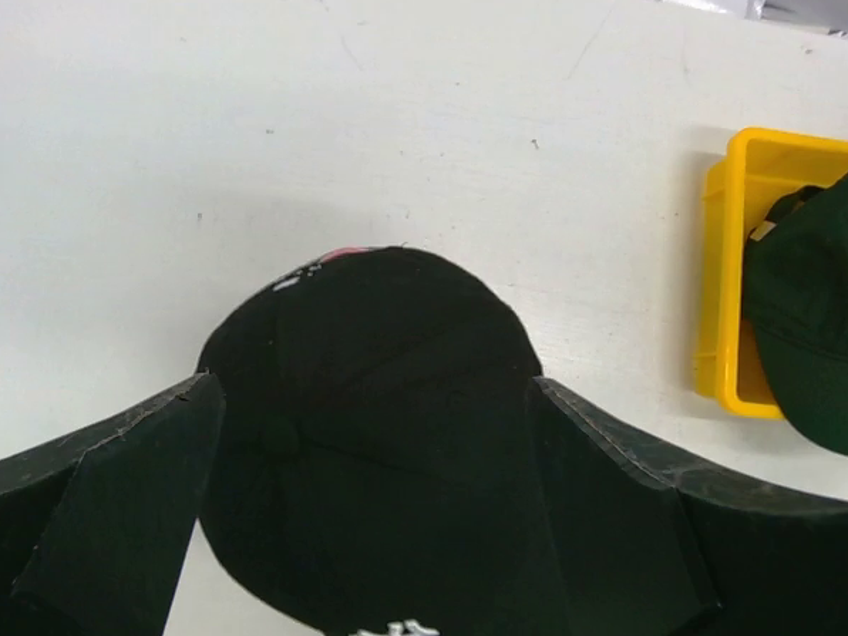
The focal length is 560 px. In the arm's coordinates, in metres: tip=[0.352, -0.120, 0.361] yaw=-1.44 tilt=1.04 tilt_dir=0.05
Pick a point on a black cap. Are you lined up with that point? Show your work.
Black cap: pixel (374, 407)
Where the gripper would land if it went straight down: (351, 398)
Error right in the image: about 0.012 m
Error up in the image: about -0.005 m
Image right, in the arm's axes = (cos(yaw), sin(yaw)) = (cos(-1.44), sin(-1.44)) = (0.130, -0.991)
Image up, in the arm's axes = (-sin(yaw), cos(yaw)) = (0.991, 0.130)
Move = error right * image right + error up * image up = 0.012 * (0.130, -0.991) + (-0.005) * (0.991, 0.130) = (-0.003, -0.013) m
New position = tip + move = (0.352, -0.120) + (-0.003, -0.013) = (0.349, -0.133) m
Length of the move = sqrt((-0.003)^2 + (-0.013)^2) = 0.013 m
Lined up (within 0.02 m)? 0.013 < 0.02, so yes
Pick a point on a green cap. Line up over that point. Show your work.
Green cap: pixel (808, 308)
Where the gripper would land if it went straight down: (351, 398)
Error right in the image: about 0.357 m
Error up in the image: about 0.071 m
Image right, in the arm's axes = (cos(yaw), sin(yaw)) = (cos(-1.44), sin(-1.44)) = (0.130, -0.991)
Image up, in the arm's axes = (-sin(yaw), cos(yaw)) = (0.991, 0.130)
Move = error right * image right + error up * image up = 0.357 * (0.130, -0.991) + 0.071 * (0.991, 0.130) = (0.117, -0.345) m
New position = tip + move = (0.352, -0.120) + (0.117, -0.345) = (0.469, -0.465) m
Length of the move = sqrt(0.117^2 + (-0.345)^2) = 0.364 m
Lined up before the move (within 0.02 m)? 0.364 >= 0.02, so no
